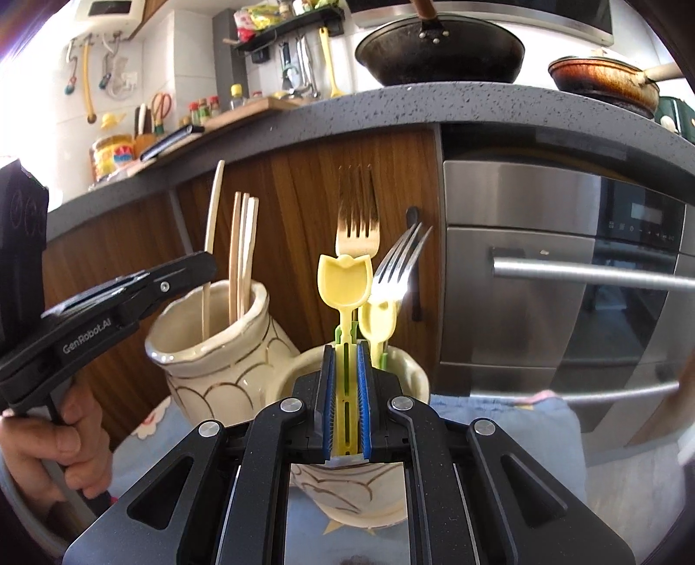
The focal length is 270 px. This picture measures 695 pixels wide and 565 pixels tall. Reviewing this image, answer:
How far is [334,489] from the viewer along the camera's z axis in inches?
3.88

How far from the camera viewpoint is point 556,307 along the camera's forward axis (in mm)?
276

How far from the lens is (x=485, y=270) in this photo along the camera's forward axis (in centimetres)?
29.6

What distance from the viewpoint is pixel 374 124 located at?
23.7 centimetres

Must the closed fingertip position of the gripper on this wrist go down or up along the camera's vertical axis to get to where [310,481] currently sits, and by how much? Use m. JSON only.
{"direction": "down", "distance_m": 0.056}

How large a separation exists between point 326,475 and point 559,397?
0.26 metres

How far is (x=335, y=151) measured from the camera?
11.55 inches

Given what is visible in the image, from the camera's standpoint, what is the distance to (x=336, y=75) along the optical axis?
0.69m

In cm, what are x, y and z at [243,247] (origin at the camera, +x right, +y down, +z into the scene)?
(-6.5, -2.5, 15.7)

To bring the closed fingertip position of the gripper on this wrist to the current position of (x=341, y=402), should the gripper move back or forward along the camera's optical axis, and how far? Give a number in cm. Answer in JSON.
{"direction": "back", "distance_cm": 2.0}

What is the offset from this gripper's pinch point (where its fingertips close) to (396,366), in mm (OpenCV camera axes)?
(25, 5, 7)

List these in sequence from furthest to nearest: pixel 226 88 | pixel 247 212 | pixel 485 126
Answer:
1. pixel 226 88
2. pixel 485 126
3. pixel 247 212

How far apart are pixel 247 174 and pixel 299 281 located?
18.4 centimetres

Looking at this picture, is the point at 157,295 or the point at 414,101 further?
the point at 414,101

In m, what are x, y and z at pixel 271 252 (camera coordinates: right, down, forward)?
(-0.119, -0.055, 0.404)

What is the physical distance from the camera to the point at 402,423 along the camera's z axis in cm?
7.3

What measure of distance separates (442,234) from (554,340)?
0.23 metres

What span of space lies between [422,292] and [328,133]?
0.745 ft

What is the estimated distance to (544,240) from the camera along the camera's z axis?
0.814 feet

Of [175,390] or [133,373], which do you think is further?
[133,373]

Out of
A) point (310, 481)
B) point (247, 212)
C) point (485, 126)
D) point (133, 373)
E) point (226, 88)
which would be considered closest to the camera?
point (310, 481)

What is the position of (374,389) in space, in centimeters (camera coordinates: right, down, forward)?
(0.9, 3.5, 8.7)

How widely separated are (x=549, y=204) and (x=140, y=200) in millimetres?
614

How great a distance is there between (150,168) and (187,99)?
602 mm

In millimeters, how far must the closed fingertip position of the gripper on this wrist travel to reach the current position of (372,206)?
91

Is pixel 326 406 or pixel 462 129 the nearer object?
pixel 326 406

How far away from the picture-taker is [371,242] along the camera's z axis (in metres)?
0.16
